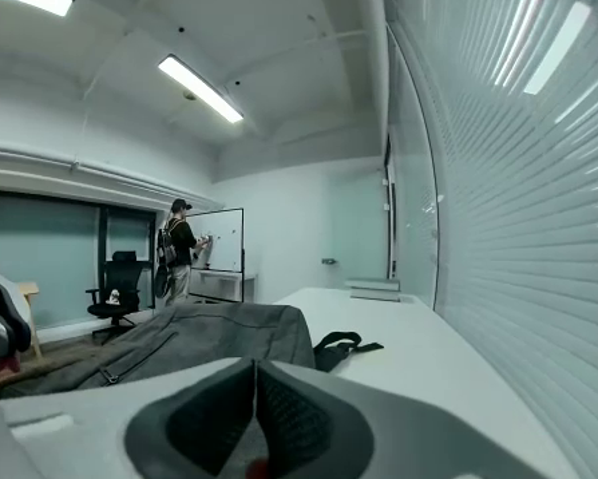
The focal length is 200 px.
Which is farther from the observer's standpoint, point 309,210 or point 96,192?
point 309,210

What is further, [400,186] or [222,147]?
[222,147]

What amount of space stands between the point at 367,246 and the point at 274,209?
5.196ft

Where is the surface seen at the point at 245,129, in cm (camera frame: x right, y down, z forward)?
(-95.7, -216.4, 358.8)

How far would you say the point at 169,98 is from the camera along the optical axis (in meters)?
2.391

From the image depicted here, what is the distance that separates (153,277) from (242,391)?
12.380 ft

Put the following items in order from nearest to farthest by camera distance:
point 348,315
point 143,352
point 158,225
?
point 143,352
point 348,315
point 158,225

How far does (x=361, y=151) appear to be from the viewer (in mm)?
3018

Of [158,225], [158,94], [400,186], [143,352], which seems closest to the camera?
[143,352]

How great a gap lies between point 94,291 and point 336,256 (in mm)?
3351

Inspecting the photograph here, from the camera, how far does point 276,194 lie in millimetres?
3419

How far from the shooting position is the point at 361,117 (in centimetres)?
306.2

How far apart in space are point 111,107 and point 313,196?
3.371m

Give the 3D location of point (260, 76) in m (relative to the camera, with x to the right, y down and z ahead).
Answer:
(-0.444, -2.330, 2.453)

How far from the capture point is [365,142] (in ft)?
9.866

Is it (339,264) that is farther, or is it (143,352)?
(339,264)

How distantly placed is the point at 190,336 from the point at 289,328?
6.78 inches

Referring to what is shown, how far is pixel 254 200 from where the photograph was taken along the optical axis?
3541mm

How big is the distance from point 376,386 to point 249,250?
334.4 cm

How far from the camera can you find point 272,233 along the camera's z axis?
335.1 cm

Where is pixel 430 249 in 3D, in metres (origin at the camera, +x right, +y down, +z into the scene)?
(0.570, 0.033, 0.828)

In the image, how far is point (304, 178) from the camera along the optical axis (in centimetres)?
328.2

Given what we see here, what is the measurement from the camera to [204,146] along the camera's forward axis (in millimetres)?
3761
